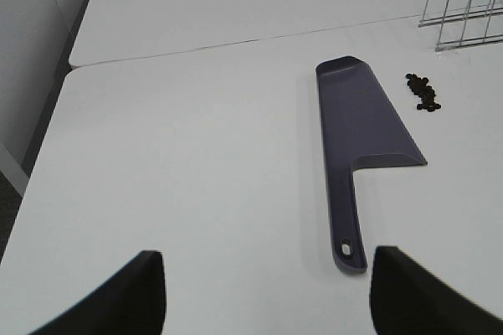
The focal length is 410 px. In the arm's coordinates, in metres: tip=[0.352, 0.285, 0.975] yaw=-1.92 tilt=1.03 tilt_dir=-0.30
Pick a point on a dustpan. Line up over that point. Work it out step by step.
Dustpan: pixel (359, 129)
Spot straight below the gripper: below the picture
Offset right in the picture ≈ 0.100 m
Offset up in the picture ≈ 0.294 m
Picture right, in the arm's axes = (cos(yaw), sin(yaw)) = (cos(-1.92), sin(-1.92)) = (-0.342, -0.940)
Picture up, in the arm's axes = (-sin(yaw), cos(yaw)) = (0.940, -0.342)
Move = offset right · picture right + offset up · picture up = 0.100 · (-0.342, -0.940) + 0.294 · (0.940, -0.342) = (0.242, -0.195) m
Goal = tip + move = (0.352, 0.285) + (0.242, -0.195) = (0.594, 0.090) m
Length of the move = √(0.242² + (-0.195)²) = 0.311 m
Lined up already (within 0.02 m)? 0.311 ≥ 0.02, so no
